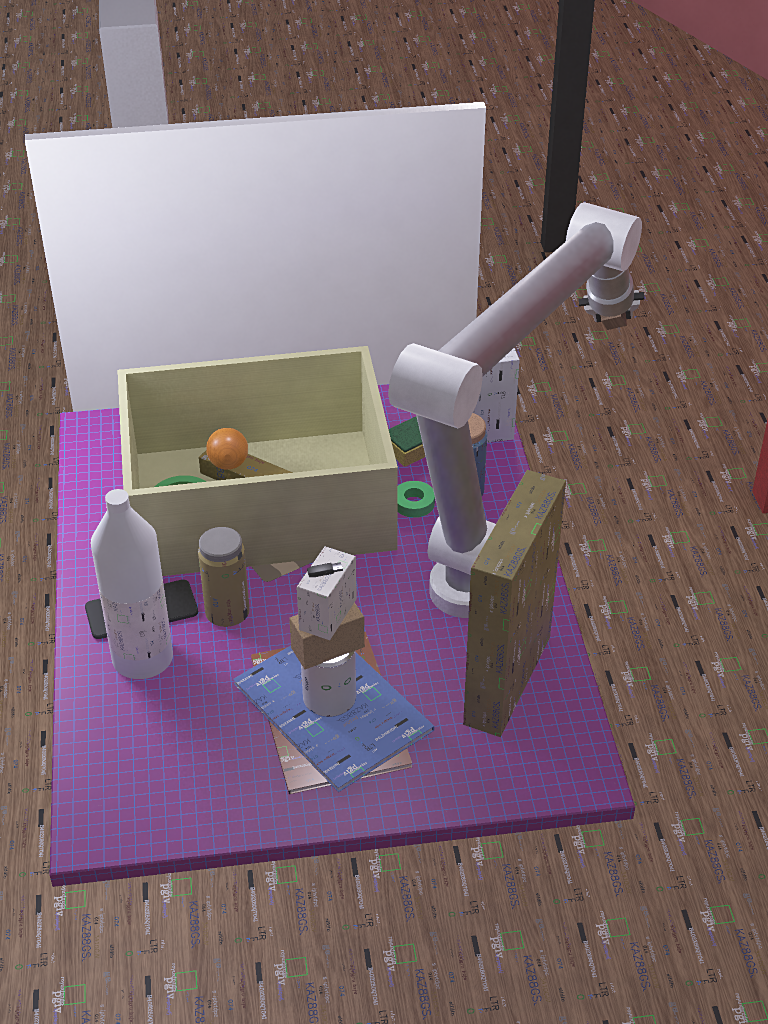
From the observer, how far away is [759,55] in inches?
209.47

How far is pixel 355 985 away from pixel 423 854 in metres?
0.310

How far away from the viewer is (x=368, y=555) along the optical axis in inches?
94.72

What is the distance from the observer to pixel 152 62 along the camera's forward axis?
348.9cm

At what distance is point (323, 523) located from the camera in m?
2.352

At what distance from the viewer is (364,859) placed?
9.942 feet

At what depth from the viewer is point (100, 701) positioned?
2194 millimetres

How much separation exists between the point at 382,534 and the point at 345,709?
1.128ft

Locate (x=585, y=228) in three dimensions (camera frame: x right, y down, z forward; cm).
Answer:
(29.8, -41.9, 231.1)

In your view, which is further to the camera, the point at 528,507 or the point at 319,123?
the point at 319,123

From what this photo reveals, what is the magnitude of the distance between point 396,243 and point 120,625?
1.029 meters

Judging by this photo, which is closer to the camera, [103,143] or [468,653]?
[468,653]

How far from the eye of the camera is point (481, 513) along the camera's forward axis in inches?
85.76

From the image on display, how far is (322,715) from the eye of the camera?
7.022 ft

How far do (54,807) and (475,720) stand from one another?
0.575 metres

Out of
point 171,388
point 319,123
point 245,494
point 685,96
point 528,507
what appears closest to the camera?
point 528,507

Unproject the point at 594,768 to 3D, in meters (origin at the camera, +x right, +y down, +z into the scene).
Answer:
(0.283, 0.345, 2.105)

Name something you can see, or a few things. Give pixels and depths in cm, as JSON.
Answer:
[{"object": "USB stick", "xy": [324, 569], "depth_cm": 198.7}, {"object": "book", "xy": [338, 736], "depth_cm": 212.1}]
